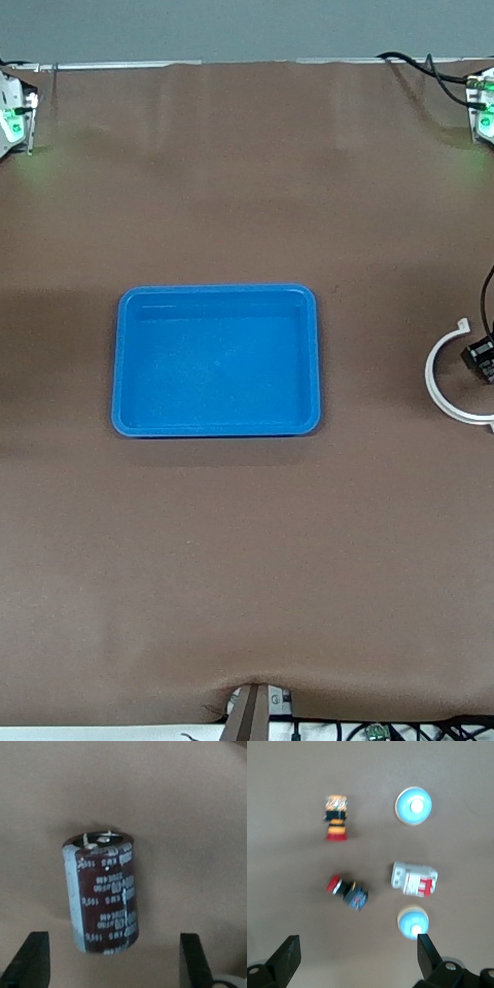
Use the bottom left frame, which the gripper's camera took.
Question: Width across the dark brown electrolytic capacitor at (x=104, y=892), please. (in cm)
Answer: 2.8 centimetres

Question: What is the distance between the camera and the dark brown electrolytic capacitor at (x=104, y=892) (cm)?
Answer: 16.3 centimetres

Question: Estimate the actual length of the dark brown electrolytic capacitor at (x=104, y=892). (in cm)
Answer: 5.2 centimetres

